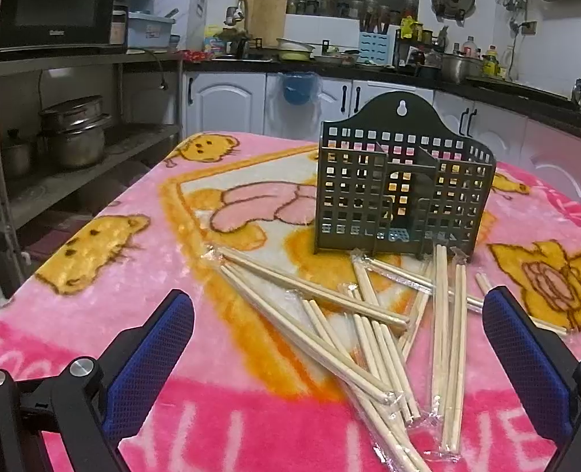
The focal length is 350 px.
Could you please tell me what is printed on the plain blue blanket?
The blanket is not plain blue; it is mostly pink with yellow and orange cartoon designs.
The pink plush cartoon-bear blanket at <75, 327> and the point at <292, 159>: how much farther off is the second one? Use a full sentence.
The camera's distance to the point at <292, 159> is greater than its distance to the pink plush cartoon-bear blanket at <75, 327> by 41.6 centimeters.
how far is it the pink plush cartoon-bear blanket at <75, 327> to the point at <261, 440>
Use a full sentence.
From the pink plush cartoon-bear blanket at <75, 327> to the point at <261, 440> it is 16.5 centimeters.
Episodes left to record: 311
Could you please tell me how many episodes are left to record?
311 episodes
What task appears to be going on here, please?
Putting wrapped chopsticks into a holder
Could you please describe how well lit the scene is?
Fairly bright and evenly lit
